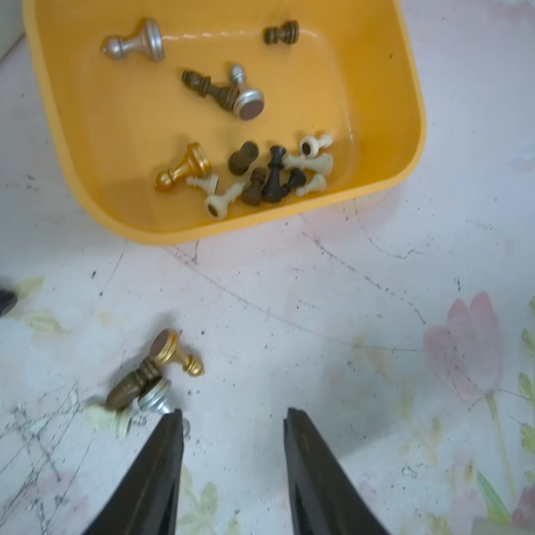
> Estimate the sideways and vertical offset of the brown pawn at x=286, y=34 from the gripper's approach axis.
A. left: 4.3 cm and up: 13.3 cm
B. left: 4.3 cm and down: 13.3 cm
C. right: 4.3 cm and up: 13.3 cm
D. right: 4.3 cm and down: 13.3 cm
C.
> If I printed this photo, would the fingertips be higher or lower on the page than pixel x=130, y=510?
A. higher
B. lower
A.
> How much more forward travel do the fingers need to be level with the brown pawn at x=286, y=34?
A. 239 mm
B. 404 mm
A.
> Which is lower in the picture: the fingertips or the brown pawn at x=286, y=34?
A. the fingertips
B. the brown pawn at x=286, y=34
A.
